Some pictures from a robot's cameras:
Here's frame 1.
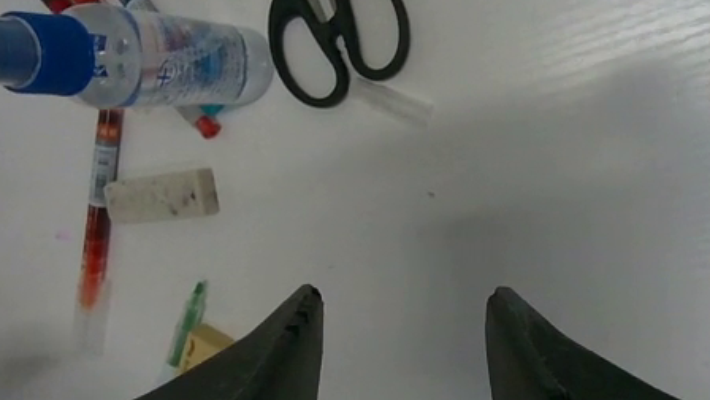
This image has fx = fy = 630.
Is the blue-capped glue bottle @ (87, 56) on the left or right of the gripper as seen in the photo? Left
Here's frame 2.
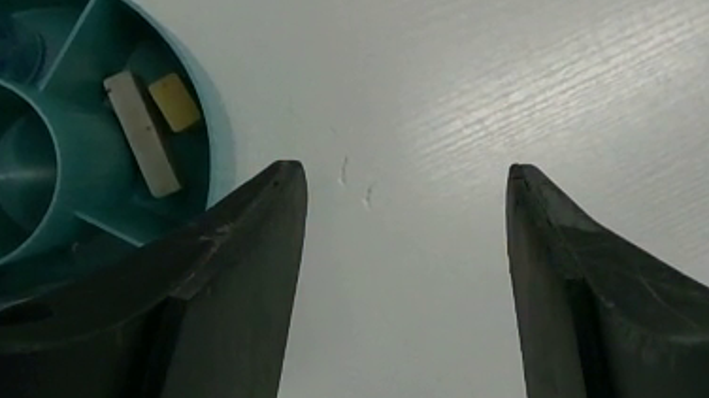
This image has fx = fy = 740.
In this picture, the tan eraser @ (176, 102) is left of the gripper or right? Left
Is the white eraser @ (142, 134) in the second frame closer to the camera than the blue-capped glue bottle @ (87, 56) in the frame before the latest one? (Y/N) N
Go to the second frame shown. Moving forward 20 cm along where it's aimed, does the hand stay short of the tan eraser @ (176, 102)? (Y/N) N
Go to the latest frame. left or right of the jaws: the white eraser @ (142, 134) Left
